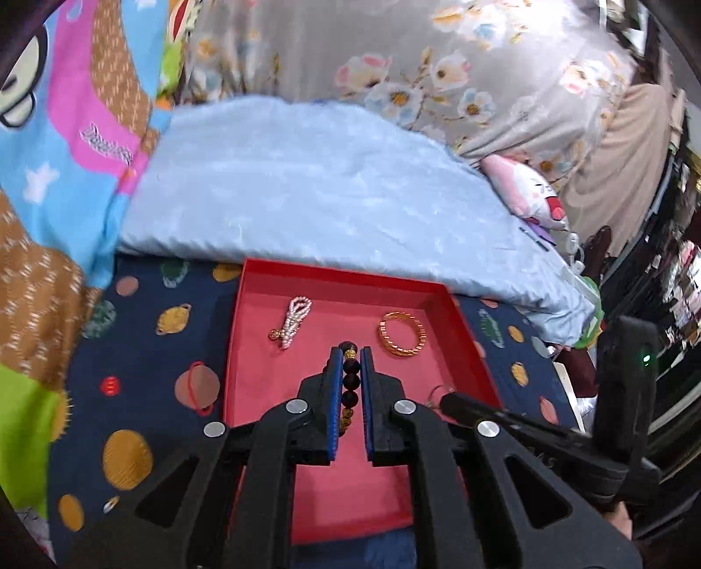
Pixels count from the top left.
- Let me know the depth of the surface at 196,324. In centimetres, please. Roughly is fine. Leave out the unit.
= 23
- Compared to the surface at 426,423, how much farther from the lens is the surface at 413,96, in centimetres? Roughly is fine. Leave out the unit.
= 76
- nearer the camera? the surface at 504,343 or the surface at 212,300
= surface at 212,300
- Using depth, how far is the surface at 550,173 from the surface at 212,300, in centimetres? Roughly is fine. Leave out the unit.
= 143
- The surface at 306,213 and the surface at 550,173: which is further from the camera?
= surface at 550,173
